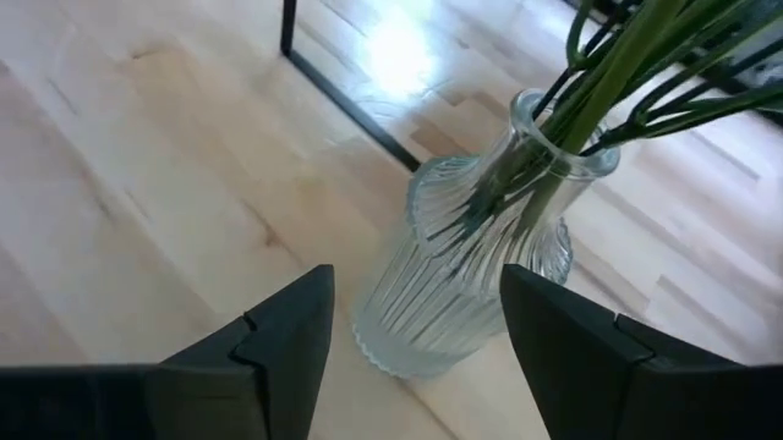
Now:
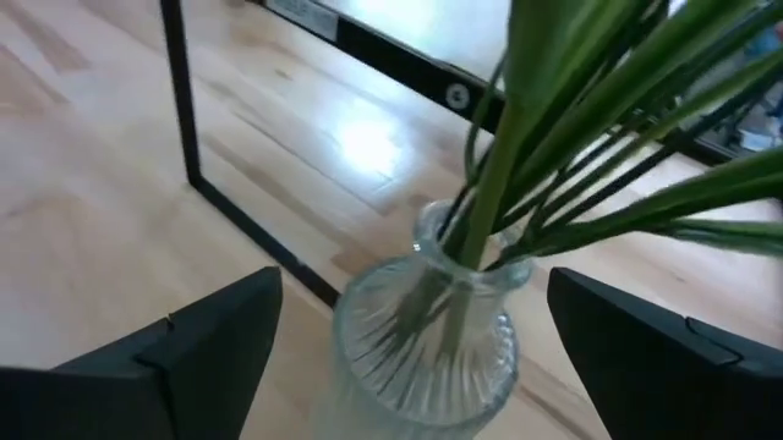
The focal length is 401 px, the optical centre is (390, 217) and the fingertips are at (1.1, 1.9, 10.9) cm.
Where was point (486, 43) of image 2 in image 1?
out of view
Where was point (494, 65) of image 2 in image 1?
out of view
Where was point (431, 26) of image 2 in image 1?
out of view
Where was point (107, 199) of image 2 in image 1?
[213, 55]
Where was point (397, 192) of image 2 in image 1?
[463, 87]
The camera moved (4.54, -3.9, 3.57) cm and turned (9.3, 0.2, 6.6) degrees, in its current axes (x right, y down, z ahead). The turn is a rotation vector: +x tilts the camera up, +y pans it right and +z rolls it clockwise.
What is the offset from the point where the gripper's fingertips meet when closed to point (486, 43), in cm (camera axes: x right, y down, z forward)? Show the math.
Match in image 1: out of view, so can't triangulate
Depth by eye: about 14.0 cm
Right of the camera = (x - centre x) * depth / focal length = (486 - 390) * 14.0 / 401 = 3.4 cm
Down from the camera = (y - centre y) * depth / focal length = (43 - 217) * 14.0 / 401 = -6.1 cm
Offset = (right, down, depth) - fingertips = (3.4, -6.1, 14.0) - (1.1, 1.9, 10.9) = (2.3, -8.0, 3.1) cm
Between the fingers? no
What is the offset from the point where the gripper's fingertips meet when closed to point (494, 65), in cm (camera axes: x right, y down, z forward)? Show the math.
Match in image 1: out of view, so can't triangulate
Depth by eye: about 12.9 cm
Right of the camera = (x - centre x) * depth / focal length = (494 - 390) * 12.9 / 401 = 3.3 cm
Down from the camera = (y - centre y) * depth / focal length = (65 - 217) * 12.9 / 401 = -4.9 cm
Offset = (right, down, depth) - fingertips = (3.3, -4.9, 12.9) - (1.1, 1.9, 10.9) = (2.2, -6.8, 2.0) cm
Between the fingers? no
